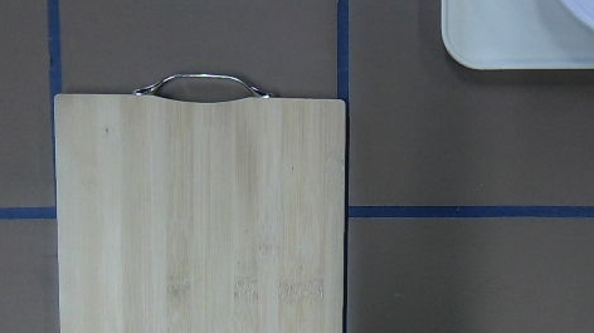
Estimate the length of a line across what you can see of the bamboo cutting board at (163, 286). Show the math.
True span ≈ 24.6 cm
Edges: (59, 286), (341, 286)
Span in pixels = 341 − 59 = 282 px
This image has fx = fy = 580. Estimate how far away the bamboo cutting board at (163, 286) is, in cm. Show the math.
Depth = focal length × true span ÷ span in pixels = 580 × 24.6 ÷ 282 = 50.6 cm
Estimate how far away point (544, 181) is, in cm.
51.6
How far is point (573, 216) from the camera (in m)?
0.52
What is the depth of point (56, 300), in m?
0.52
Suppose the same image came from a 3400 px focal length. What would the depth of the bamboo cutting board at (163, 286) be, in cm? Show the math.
Depth = focal length × true span ÷ span in pixels = 3400 × 24.6 ÷ 282 = 296.6 cm
